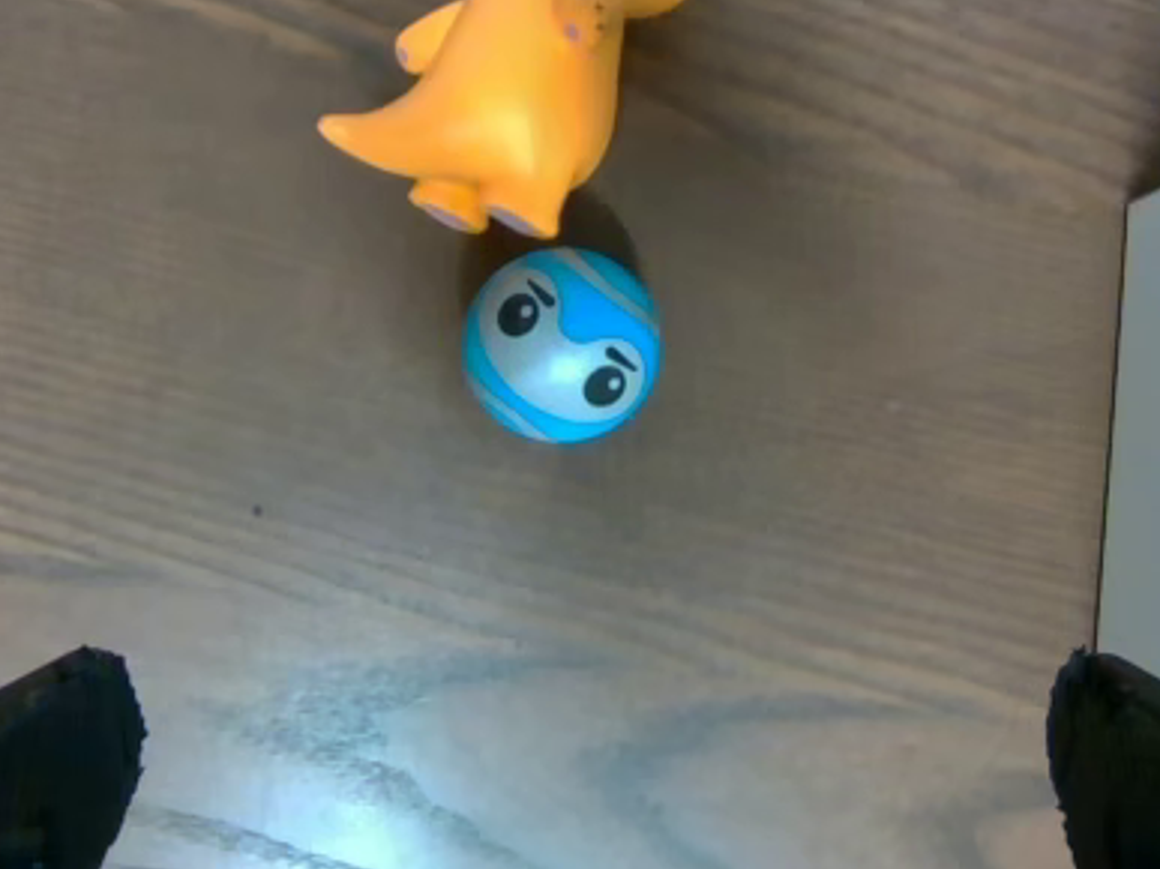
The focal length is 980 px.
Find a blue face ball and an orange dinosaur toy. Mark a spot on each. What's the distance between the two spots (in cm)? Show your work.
Blue face ball: at (565, 340), depth: about 26.6 cm
Orange dinosaur toy: at (499, 124), depth: about 27.6 cm
Difference in the image plane: about 6.4 cm
Depth difference = 27.6 - 26.6 = 1.0 cm
Distance = sqrt(difference in the image plane^2 + depth difference^2) = sqrt(6.4^2 + 1.0^2) = 6.5 cm
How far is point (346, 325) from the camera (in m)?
0.32
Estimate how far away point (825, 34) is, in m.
0.35
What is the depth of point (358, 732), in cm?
30.5
